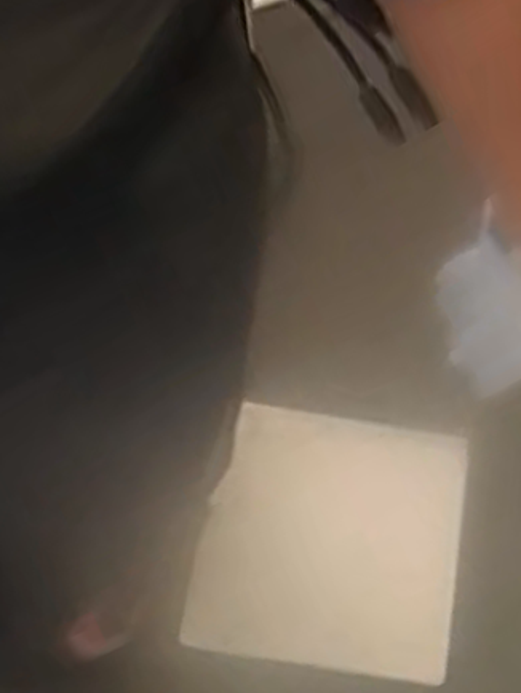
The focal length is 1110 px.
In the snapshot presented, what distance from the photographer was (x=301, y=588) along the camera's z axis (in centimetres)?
126.3

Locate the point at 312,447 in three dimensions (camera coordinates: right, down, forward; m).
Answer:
(0.062, 0.122, 1.309)

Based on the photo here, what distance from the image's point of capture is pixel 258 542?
4.181ft

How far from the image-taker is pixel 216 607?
125.2 centimetres

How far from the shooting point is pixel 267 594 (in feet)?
4.123

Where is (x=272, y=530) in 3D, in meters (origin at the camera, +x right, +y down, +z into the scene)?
(0.014, 0.216, 1.278)

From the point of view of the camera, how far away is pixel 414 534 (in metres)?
1.291

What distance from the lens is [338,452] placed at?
1.308 metres

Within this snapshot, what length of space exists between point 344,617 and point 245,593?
118 millimetres

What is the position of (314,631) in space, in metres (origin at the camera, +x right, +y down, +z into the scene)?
(0.061, 0.328, 1.247)

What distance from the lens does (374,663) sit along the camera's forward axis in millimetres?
1244

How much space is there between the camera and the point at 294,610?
1254mm

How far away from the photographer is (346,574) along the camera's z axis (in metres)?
1.272
